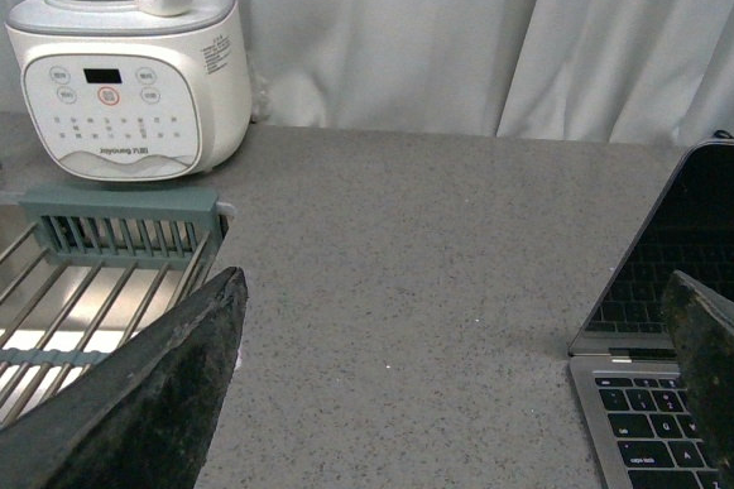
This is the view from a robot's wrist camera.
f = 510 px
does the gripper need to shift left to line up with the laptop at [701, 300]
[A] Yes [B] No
[B] No
